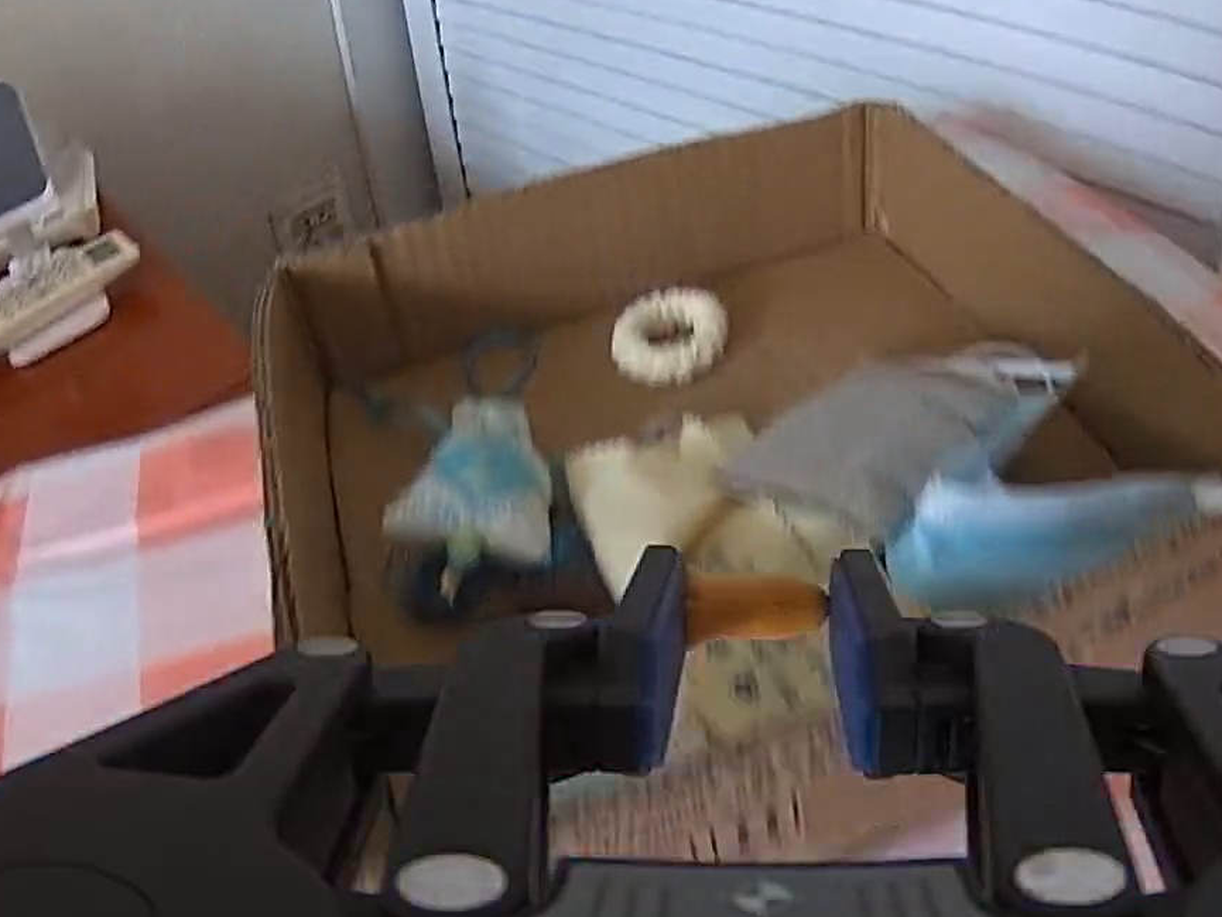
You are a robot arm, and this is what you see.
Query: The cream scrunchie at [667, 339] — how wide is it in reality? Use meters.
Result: 0.042 m
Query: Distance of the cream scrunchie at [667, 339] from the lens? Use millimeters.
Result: 398 mm
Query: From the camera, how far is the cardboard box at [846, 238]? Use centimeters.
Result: 45.8 cm
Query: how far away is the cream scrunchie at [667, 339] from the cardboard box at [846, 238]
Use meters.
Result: 0.104 m
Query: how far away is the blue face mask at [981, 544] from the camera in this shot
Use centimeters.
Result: 25.2 cm
